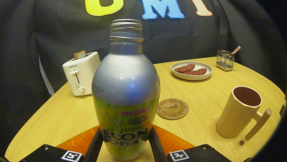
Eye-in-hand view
[request] Say the depth of the wooden table at 58,119.
[reply] 24.7 cm
[request] Camera-to-white toaster at 81,73 range?
[reply] 32.7 cm
[request] Give the depth of the round cork coaster at 172,108 relative to the camera.
[reply] 25.7 cm
